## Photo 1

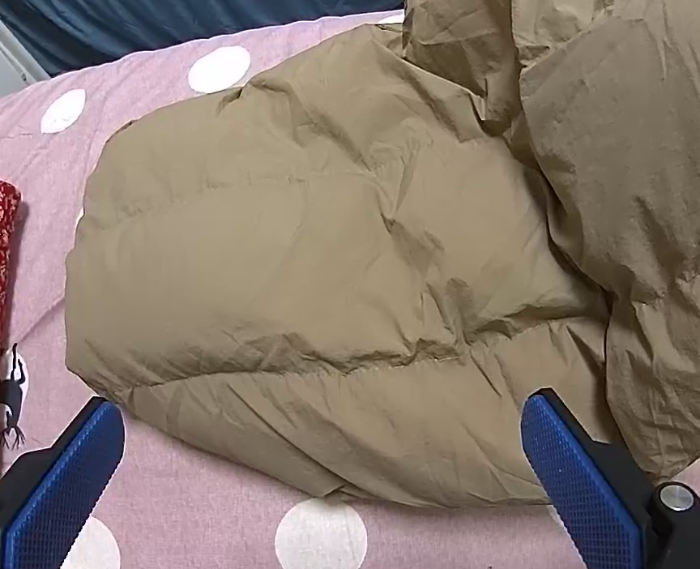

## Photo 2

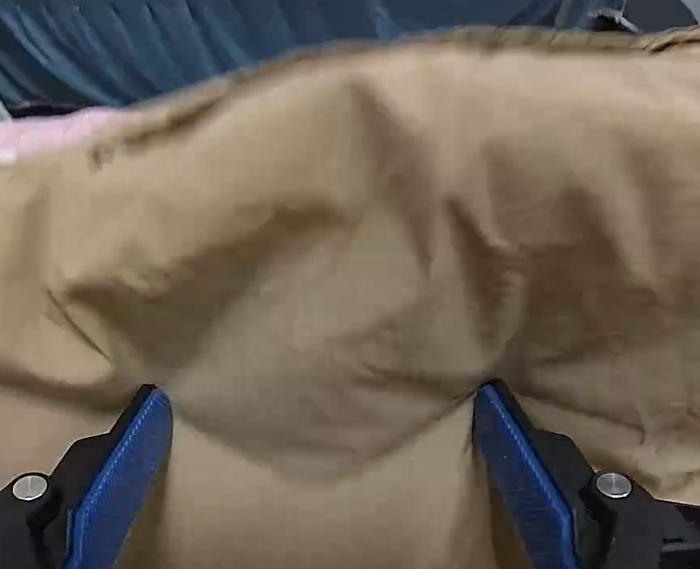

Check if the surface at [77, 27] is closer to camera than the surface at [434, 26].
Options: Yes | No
No
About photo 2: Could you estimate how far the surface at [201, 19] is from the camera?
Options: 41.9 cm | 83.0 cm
83.0 cm
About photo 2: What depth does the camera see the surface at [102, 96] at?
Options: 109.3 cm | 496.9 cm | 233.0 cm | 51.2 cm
109.3 cm
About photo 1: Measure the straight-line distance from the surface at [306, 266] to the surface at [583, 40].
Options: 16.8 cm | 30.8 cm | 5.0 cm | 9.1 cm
16.8 cm
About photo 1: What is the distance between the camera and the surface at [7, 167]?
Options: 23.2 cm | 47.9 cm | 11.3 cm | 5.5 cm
47.9 cm
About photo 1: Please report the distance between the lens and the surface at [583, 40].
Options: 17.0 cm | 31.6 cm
17.0 cm
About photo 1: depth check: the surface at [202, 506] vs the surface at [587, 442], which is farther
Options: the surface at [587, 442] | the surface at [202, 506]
the surface at [202, 506]
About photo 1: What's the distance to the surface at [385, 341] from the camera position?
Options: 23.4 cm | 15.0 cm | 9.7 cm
23.4 cm
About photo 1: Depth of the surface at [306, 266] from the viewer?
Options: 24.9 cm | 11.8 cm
24.9 cm
